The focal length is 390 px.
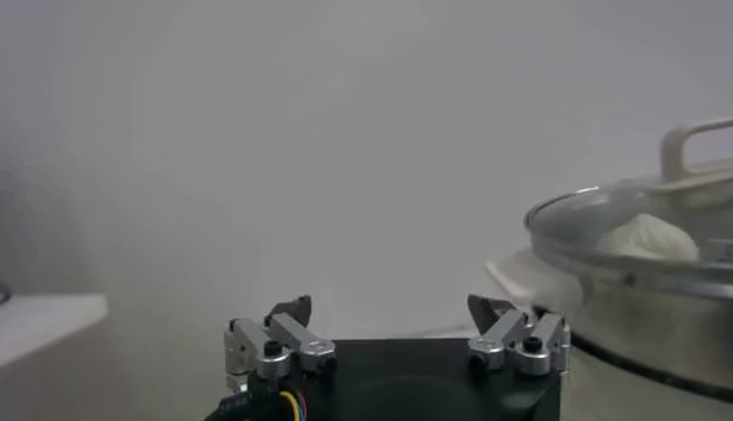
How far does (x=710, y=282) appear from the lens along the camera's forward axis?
7.57 inches

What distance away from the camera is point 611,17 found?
1.771ft

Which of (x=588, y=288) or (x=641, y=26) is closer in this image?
(x=588, y=288)

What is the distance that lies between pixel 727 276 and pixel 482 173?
408 mm

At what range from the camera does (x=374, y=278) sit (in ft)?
2.033

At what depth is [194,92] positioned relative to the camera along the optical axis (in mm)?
585

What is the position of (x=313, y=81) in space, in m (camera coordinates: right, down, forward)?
(-0.078, -0.189, 0.574)

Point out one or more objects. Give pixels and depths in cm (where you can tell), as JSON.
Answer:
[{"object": "steamer", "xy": [652, 296], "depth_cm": 21.6}, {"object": "baozi", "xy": [649, 237]}]

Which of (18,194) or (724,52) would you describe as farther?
(18,194)

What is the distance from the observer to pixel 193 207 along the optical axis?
613mm

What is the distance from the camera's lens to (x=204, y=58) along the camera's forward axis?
0.576 meters

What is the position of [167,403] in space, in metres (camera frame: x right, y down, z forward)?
(-0.342, 0.332, 0.668)

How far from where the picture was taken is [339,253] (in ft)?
2.017

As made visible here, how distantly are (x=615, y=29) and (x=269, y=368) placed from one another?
0.637 meters

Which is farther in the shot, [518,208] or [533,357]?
[518,208]

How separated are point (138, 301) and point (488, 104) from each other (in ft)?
2.081

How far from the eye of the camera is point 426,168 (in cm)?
58.8

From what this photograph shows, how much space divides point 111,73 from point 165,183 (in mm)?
182
